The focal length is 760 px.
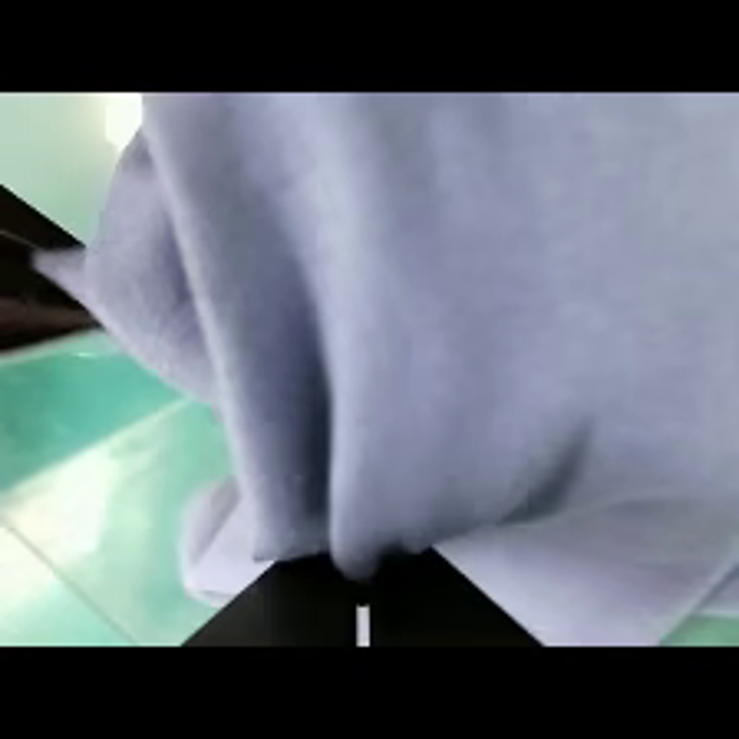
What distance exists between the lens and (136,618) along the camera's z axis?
36.5cm

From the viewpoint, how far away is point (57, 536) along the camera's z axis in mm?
388

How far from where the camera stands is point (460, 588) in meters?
0.120

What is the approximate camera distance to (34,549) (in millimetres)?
405

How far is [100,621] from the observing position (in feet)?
1.261

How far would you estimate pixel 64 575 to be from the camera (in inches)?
15.52

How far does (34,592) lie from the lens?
416 mm

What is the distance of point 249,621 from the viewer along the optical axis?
11.0cm

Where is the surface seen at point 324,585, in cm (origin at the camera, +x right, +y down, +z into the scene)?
(0.1, 2.9, 12.3)

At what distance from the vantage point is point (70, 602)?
1.301ft
